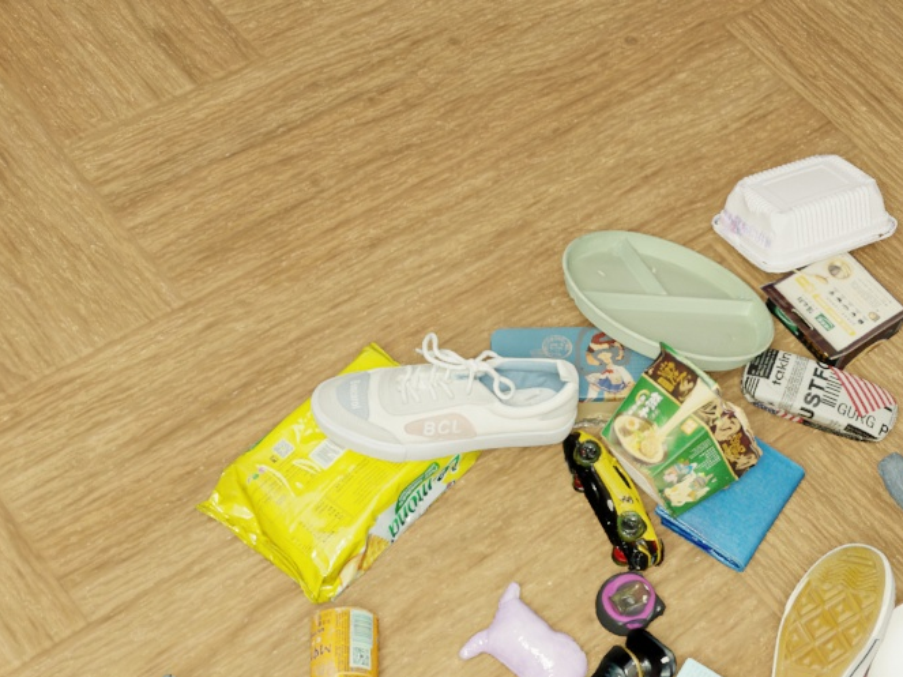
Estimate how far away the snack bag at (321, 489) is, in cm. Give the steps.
Edges: (316, 603), (468, 453)
True size ≈ 19.9 cm
Apparent size = √((468 - 316)² + (603 - 453)²) = 214 px
Focal length ≈ 1250 px
Distance = focal length × true size / apparent size = 1250 × 19.9 / 214 = 116.2 cm
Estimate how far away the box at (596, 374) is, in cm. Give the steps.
Edges: (498, 328), (613, 414)
True size ≈ 14.3 cm
Apparent size = √((613 - 498)² + (414 - 328)²) = 144 px
Distance = focal length × true size / apparent size = 1250 × 14.3 / 144 = 124.1 cm
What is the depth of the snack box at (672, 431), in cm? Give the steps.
Edges: (637, 380), (732, 483)
True size ≈ 13.1 cm
Apparent size = √((732 - 637)² + (483 - 380)²) = 140 px
Distance = focal length × true size / apparent size = 1250 × 13.1 / 140 = 117.0 cm
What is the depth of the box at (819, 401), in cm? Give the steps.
Edges: (743, 370), (895, 422)
True size ≈ 16.4 cm
Apparent size = √((895 - 743)² + (422 - 370)²) = 161 px
Distance = focal length × true size / apparent size = 1250 × 16.4 / 161 = 127.3 cm
